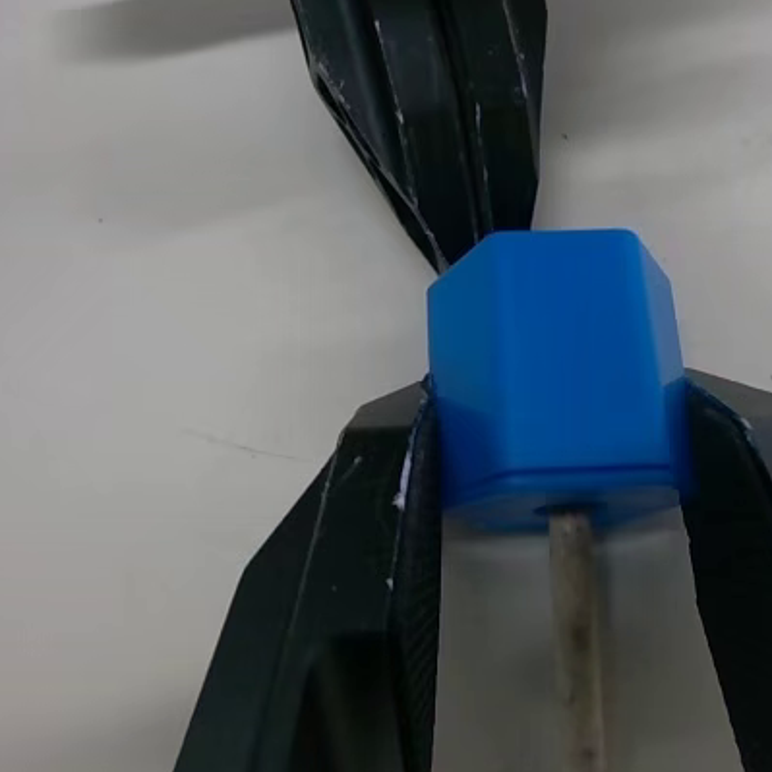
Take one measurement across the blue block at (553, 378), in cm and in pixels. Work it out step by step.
Physical span ≈ 3.0 cm
Edges: (433, 385), (684, 372)
Apparent span = √((684 − 433)² + (385 − 372)²) = 251 px
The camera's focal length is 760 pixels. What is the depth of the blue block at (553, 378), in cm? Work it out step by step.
Distance from the camera = focal length × physical span / apparent span = 760 × 3.0 / 251 = 9.1 cm
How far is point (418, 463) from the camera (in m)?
0.08
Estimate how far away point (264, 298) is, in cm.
11.6
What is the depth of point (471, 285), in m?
0.09
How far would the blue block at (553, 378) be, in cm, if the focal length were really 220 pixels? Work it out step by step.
Distance from the camera = focal length × physical span / apparent span = 220 × 3.0 / 251 = 2.6 cm
